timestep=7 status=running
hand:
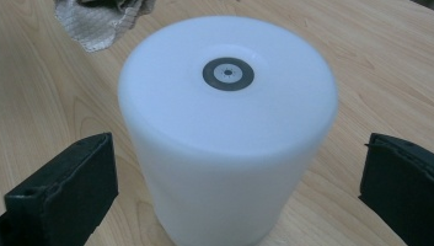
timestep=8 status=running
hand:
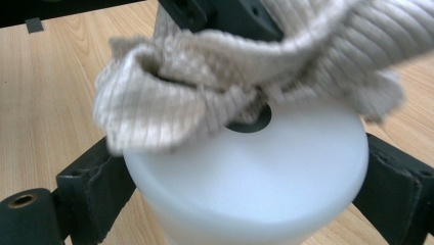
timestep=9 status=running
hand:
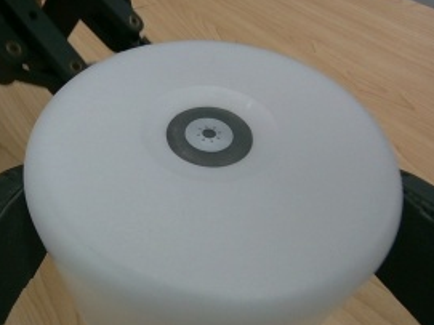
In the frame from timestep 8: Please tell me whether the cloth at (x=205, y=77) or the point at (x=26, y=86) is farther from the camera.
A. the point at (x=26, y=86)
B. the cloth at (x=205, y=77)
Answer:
A. the point at (x=26, y=86)
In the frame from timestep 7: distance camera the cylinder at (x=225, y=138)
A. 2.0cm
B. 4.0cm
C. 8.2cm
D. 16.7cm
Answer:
C. 8.2cm
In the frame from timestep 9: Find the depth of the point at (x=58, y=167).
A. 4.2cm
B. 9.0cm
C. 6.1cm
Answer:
C. 6.1cm
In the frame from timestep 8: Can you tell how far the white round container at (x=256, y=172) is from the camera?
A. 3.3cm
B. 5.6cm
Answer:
B. 5.6cm
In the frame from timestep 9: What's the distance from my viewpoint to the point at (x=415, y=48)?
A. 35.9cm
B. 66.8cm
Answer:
A. 35.9cm
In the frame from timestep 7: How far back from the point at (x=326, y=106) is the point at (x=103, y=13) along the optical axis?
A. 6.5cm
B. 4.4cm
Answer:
B. 4.4cm
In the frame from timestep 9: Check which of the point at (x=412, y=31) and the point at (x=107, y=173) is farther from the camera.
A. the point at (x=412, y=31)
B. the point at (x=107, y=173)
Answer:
A. the point at (x=412, y=31)
